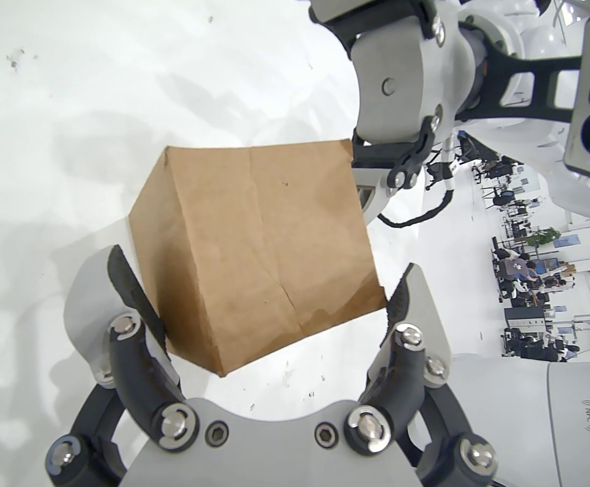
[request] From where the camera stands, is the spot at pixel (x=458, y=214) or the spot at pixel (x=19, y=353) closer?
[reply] The spot at pixel (x=19, y=353)
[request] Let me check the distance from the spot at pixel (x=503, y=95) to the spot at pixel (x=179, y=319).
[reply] Approximately 23.2 centimetres
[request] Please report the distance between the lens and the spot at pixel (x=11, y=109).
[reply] Approximately 11.0 centimetres
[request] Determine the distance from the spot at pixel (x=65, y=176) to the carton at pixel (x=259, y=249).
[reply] Approximately 11.9 centimetres
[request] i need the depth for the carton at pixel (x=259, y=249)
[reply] Approximately 9.5 centimetres
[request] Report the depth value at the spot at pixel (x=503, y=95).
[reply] Approximately 17.1 centimetres
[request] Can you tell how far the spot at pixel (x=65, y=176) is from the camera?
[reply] Approximately 12.3 centimetres
